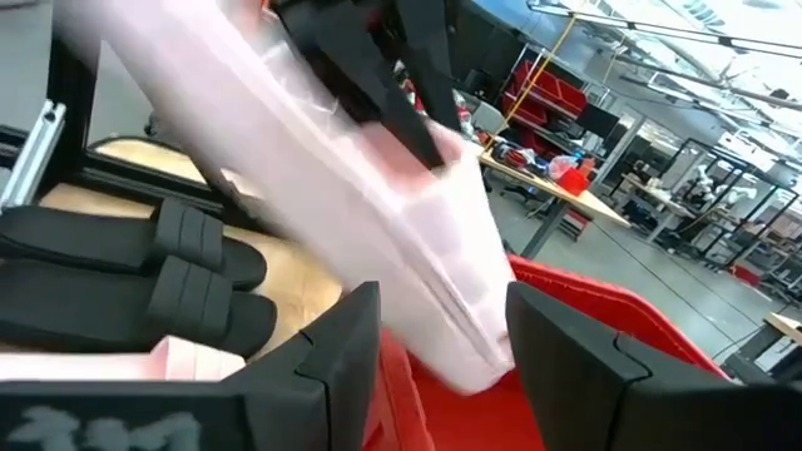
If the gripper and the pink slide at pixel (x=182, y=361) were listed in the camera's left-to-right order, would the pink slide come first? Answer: yes
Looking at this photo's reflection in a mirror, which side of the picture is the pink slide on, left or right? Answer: right
